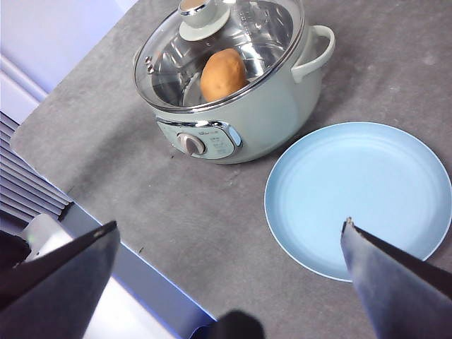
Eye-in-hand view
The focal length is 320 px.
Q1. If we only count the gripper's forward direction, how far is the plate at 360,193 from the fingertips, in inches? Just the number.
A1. 9.0

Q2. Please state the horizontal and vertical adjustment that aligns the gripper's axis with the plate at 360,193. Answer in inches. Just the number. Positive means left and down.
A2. [-6.1, 3.7]

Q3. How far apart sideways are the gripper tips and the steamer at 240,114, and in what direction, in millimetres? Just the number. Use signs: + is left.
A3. -11

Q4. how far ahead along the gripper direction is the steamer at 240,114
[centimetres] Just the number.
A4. 25.2

